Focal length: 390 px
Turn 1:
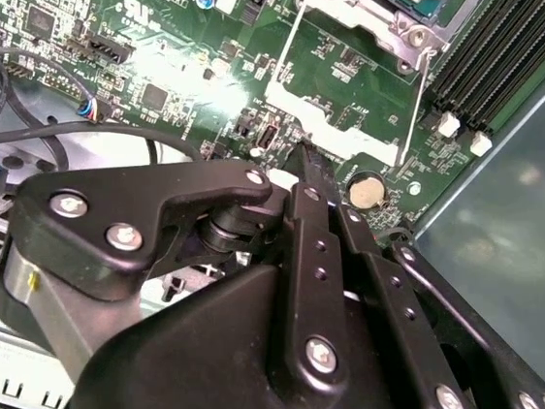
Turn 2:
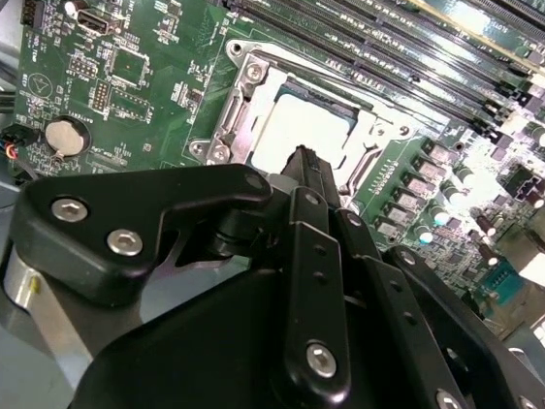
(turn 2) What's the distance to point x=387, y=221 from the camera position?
0.220 m
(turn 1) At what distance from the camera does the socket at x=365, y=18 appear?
0.166 m
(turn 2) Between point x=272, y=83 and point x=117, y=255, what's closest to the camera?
point x=117, y=255
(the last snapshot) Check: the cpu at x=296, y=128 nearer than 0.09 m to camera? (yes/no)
no
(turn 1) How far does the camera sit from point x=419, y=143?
0.202 m
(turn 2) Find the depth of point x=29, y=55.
0.189 m
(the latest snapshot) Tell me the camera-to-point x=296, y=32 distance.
0.175 m
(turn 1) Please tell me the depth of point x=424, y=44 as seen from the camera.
0.170 m
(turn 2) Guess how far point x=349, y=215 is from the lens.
0.129 m
